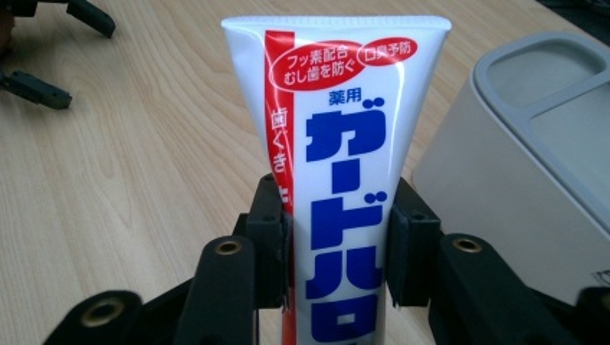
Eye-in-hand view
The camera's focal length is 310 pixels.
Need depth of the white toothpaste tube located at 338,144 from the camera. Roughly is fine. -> Approximately 0.08 m
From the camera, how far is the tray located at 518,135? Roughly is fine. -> Approximately 0.13 m
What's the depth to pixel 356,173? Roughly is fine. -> Approximately 0.08 m
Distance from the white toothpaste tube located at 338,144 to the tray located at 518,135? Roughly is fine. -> Approximately 0.10 m
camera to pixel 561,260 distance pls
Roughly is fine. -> Approximately 0.14 m
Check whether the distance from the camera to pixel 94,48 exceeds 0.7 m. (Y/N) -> N
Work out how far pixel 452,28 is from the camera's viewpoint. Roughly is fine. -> Approximately 0.33 m
